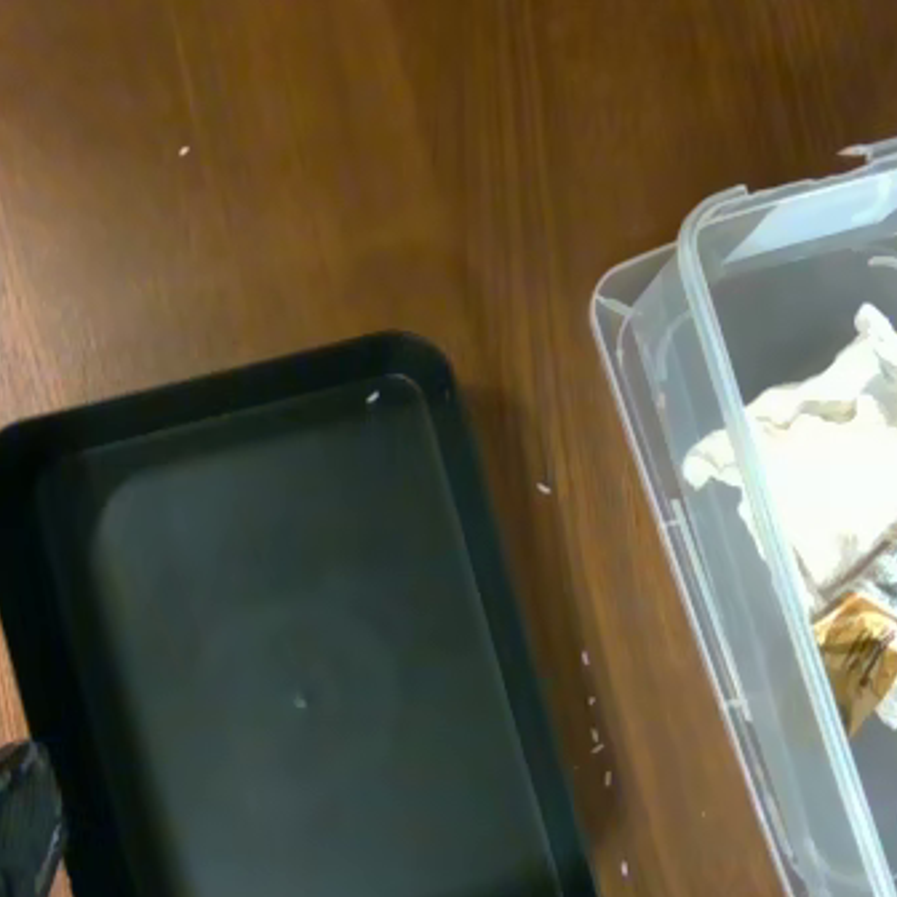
### Determine the axial distance between the fingertips and the black tray at <278, 679>. Roughly is fine.
0.22 m

### Before grasping the black tray at <278, 679>, should you move the gripper right? Write 1 for yes and 0 for no.
0

